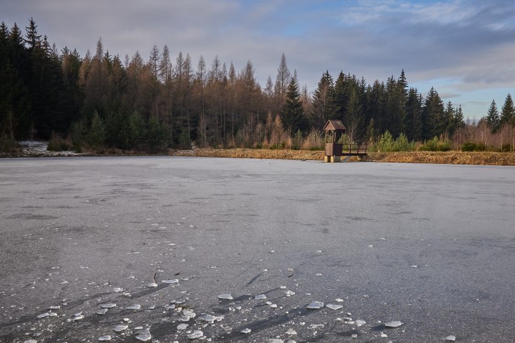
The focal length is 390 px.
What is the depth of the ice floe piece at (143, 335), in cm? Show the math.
Opposite edges: (135, 337), (152, 337)
True size ≈ 9.6 cm
Size in pixels = 152 − 135 = 17 px
Depth = focal length × true size ÷ size in pixels = 390 × 9.6 ÷ 17 = 220.2 cm
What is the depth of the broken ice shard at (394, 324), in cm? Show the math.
Opposite edges: (384, 325), (403, 323)
True size ≈ 11.5 cm
Size in pixels = √((403 − 384)² + (325 − 323)²) = 19 px
Depth = focal length × true size ÷ size in pixels = 390 × 11.5 ÷ 19 = 236.1 cm
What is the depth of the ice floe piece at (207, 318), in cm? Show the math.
Opposite edges: (199, 316), (216, 319)
True size ≈ 10.9 cm
Size in pixels = √((216 − 199)² + (319 − 316)²) = 17 px
Depth = focal length × true size ÷ size in pixels = 390 × 10.9 ÷ 17 = 250.1 cm
